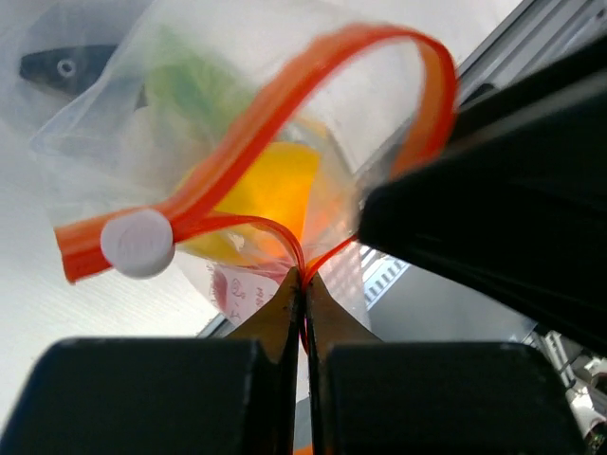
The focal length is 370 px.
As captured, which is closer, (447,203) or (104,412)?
(104,412)

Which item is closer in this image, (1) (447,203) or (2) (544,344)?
(1) (447,203)

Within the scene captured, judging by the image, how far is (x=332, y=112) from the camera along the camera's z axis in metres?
0.362

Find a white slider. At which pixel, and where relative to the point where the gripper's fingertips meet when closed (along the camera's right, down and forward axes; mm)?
(137, 244), offset (-48, -12, -37)

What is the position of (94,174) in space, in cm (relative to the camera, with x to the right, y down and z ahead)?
(-16.5, -3.8, 29.2)

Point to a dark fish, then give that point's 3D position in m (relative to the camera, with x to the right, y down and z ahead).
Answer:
(66, 62), at (-0.161, -0.109, 0.252)

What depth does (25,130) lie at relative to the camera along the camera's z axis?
0.831 ft

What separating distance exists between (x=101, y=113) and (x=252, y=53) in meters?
0.126

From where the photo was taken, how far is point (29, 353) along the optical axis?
0.984ft

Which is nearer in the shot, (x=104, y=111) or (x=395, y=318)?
(x=104, y=111)

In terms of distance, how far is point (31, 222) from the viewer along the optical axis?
0.272m

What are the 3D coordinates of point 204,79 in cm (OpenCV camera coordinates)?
(-8.1, -11.7, 30.1)

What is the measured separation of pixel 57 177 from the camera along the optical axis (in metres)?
0.280

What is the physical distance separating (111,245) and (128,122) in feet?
0.714

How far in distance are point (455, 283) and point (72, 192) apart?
0.480 m

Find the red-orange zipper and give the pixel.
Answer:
(285, 104)

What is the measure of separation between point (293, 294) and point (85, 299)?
0.878 feet

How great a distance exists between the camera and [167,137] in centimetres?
30.5

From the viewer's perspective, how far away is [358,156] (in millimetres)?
389

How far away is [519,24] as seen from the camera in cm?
43.0
